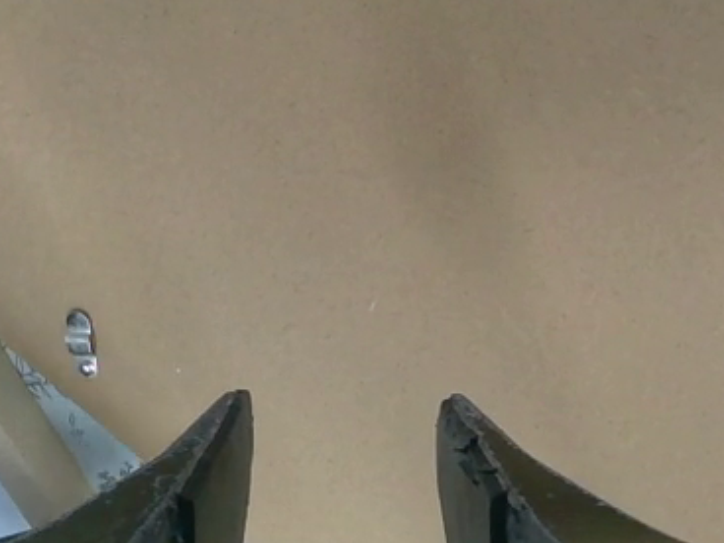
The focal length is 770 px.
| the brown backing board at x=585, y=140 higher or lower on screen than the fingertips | higher |
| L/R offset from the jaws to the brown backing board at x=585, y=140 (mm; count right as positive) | 65 |
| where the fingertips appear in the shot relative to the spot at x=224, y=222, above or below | below |
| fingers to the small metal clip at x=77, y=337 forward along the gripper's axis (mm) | 66 |
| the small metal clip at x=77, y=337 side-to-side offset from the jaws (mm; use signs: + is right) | -82 |
